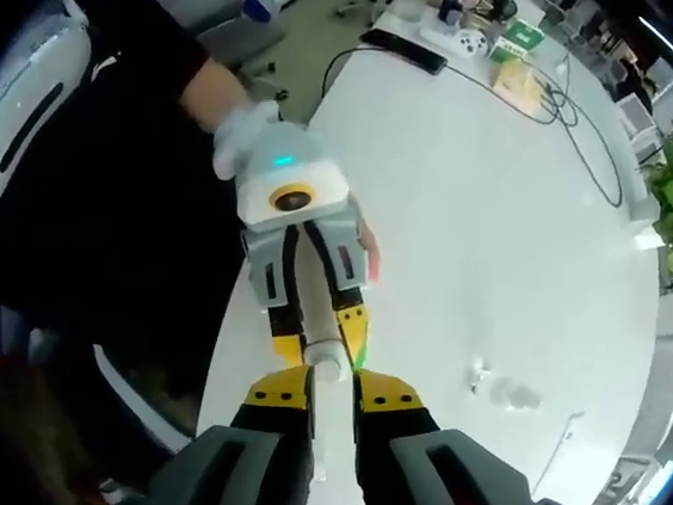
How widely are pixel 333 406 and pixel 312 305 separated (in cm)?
11.0

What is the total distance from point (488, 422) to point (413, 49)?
603 millimetres

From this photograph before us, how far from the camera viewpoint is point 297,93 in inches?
49.90

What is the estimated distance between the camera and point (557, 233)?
289 millimetres

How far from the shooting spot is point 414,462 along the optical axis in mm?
45

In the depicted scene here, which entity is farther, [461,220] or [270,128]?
[461,220]

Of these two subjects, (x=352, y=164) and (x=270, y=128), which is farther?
(x=352, y=164)

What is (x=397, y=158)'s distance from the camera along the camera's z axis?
0.291m

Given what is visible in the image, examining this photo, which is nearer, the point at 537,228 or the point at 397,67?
the point at 537,228

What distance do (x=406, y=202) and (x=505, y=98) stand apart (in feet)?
1.138

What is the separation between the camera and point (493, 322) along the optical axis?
0.254 m

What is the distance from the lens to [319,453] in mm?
212

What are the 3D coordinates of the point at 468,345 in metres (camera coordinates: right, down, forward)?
(0.149, 0.106, 0.247)

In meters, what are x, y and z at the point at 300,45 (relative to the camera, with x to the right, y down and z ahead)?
(-0.280, -1.522, 1.400)

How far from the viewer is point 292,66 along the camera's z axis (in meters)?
1.331

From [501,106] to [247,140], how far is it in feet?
1.516

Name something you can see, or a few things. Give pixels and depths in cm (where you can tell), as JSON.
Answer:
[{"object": "keyboard", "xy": [403, 53], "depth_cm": 33.6}, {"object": "white table", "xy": [488, 229], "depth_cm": 28.0}, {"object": "clear cover", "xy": [506, 392]}]

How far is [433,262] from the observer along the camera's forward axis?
0.266m
